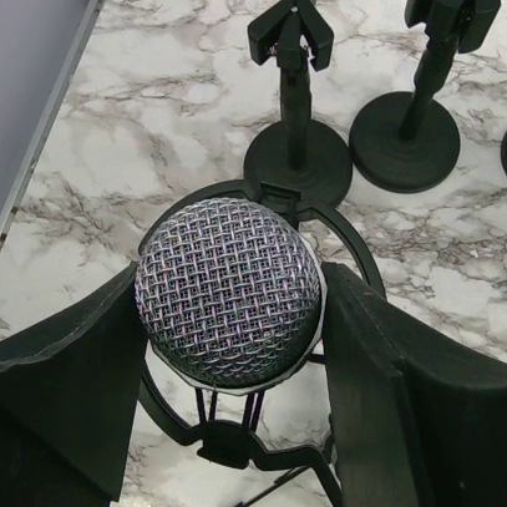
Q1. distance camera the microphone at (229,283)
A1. 12.0 centimeters.

